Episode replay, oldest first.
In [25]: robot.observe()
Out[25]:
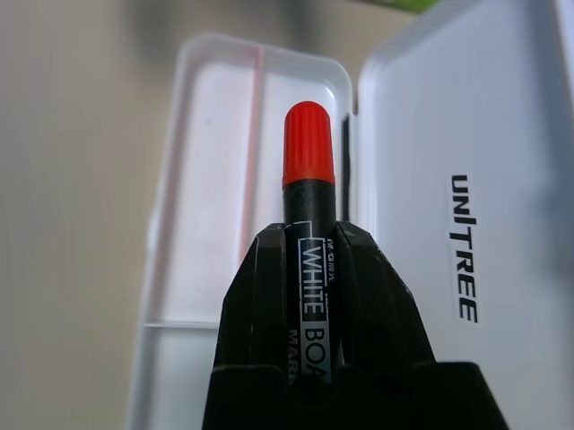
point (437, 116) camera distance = 0.149 m
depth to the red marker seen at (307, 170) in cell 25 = 0.116 m
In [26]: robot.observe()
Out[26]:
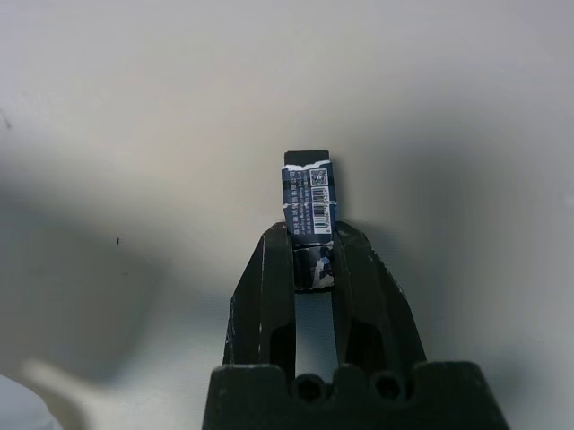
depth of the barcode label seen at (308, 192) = 0.110 m
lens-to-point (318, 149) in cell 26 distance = 0.123 m
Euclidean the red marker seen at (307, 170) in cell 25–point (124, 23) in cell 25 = 0.137 m
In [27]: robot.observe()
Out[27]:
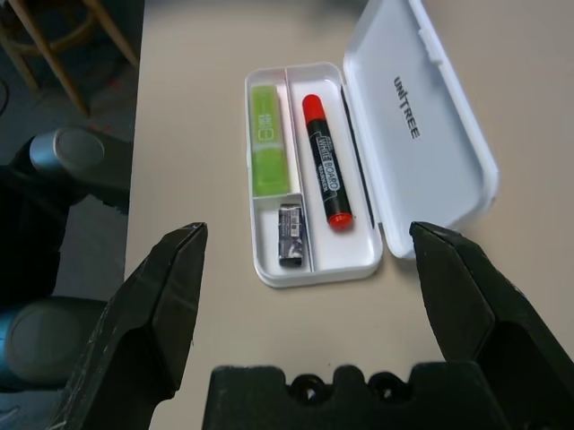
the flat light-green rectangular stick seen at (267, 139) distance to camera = 0.284 m
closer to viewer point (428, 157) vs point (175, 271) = point (175, 271)
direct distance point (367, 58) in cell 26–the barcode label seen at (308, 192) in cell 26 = 0.058 m
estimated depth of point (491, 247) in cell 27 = 0.241 m
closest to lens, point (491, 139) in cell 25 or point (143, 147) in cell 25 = point (491, 139) in cell 25
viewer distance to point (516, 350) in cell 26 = 0.111 m
